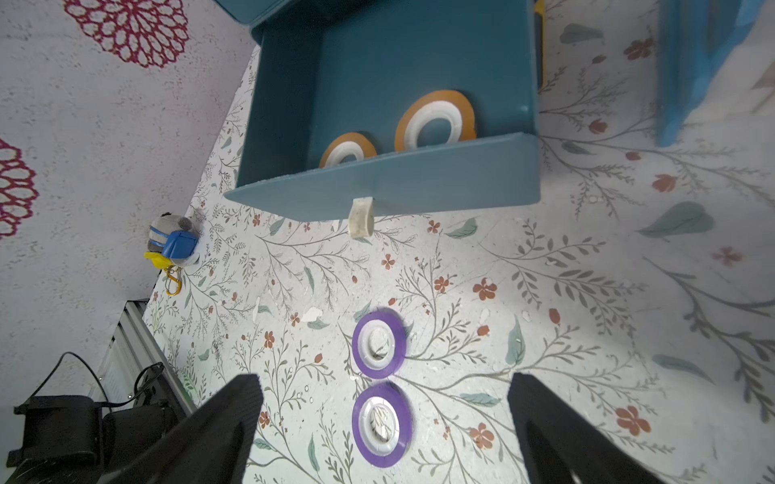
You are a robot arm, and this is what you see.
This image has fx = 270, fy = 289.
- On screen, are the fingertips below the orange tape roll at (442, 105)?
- Yes
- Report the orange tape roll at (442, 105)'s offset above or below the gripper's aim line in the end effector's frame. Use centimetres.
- 8.1 cm up
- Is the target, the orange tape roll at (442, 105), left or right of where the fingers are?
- Right
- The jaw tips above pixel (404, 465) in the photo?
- Yes
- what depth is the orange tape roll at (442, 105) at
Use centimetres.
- 17.6 cm
